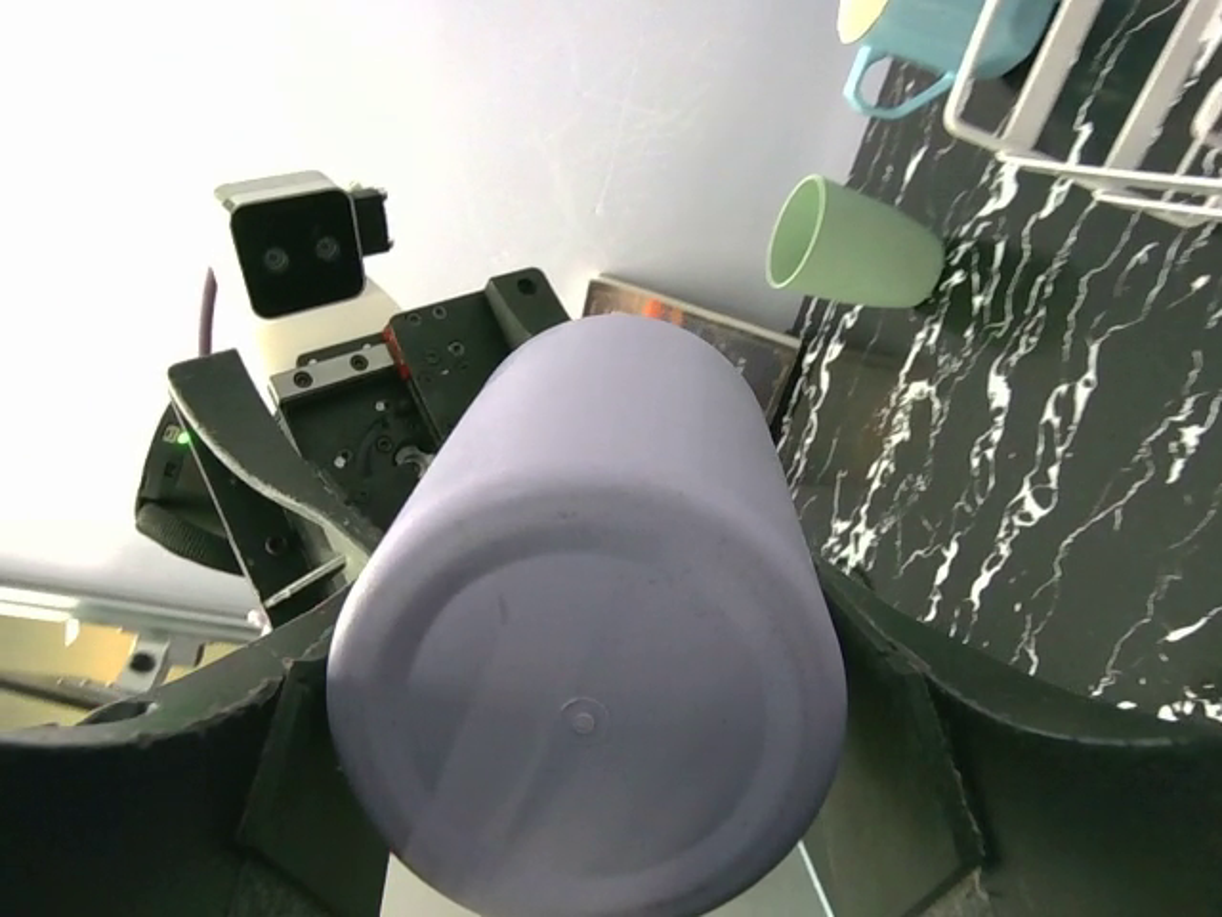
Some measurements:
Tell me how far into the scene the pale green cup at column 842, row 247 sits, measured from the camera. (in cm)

49.1 cm

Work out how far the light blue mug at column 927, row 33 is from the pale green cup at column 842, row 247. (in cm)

13.4 cm

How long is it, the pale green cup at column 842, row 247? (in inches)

4.7 in

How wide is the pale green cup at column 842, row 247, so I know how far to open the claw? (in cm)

7.0 cm

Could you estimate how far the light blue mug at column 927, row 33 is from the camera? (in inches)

17.9 in

